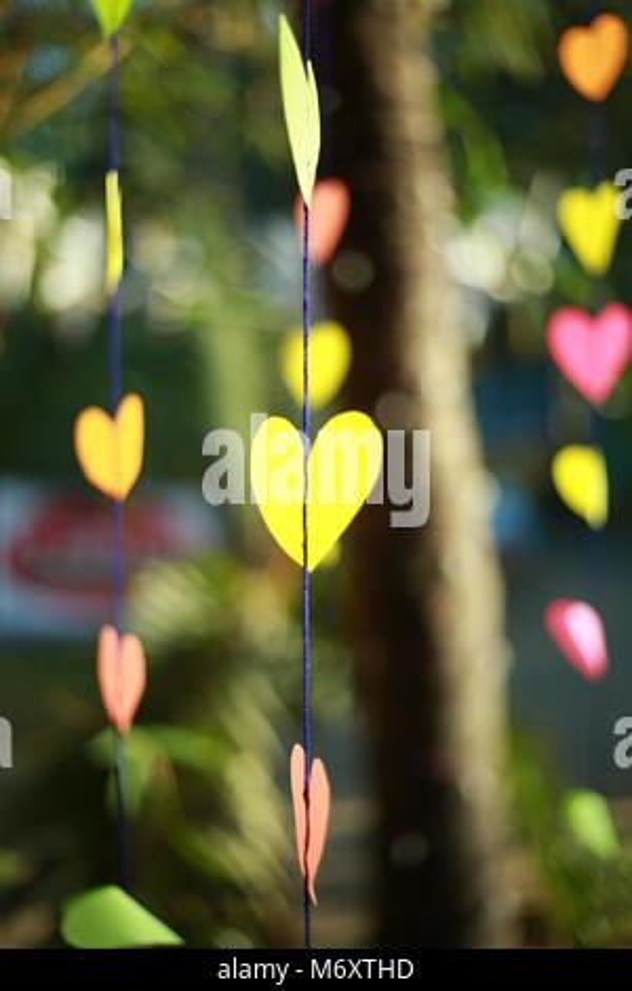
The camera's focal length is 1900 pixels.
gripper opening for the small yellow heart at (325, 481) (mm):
55
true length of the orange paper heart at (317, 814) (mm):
71
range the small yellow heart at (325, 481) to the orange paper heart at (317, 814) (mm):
149
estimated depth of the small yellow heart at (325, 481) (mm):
842
